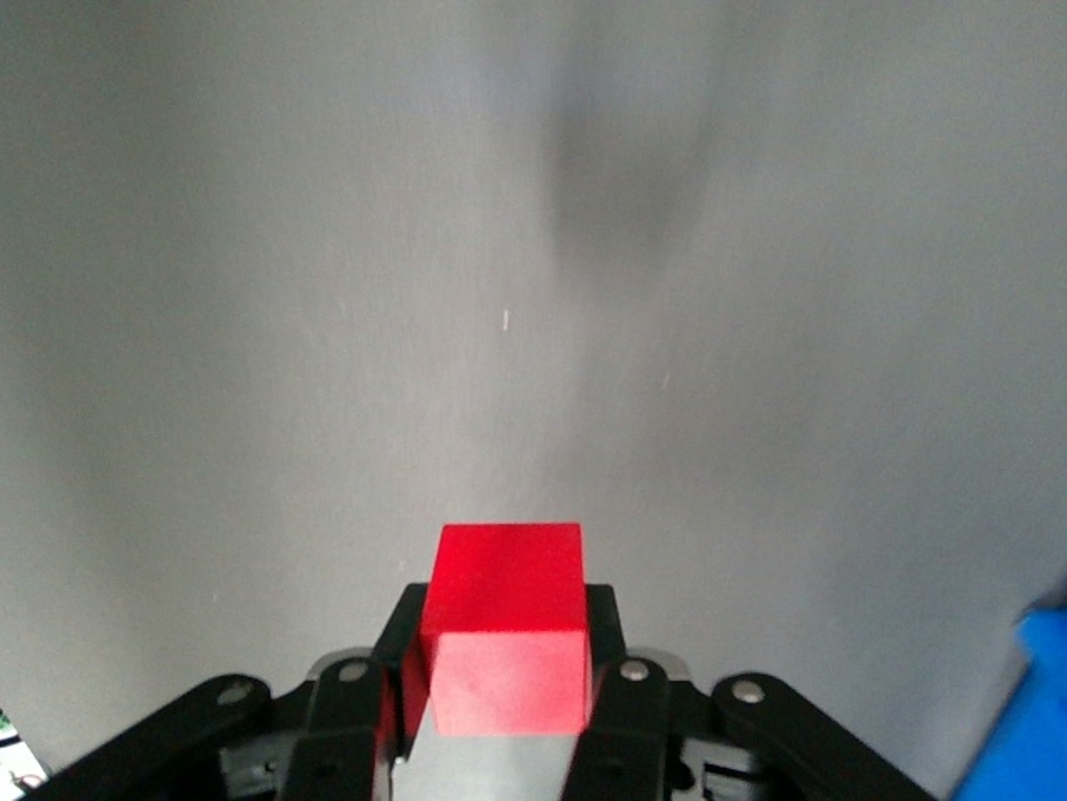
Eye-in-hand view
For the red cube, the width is 3.3 cm.
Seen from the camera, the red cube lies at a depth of 13.0 cm.
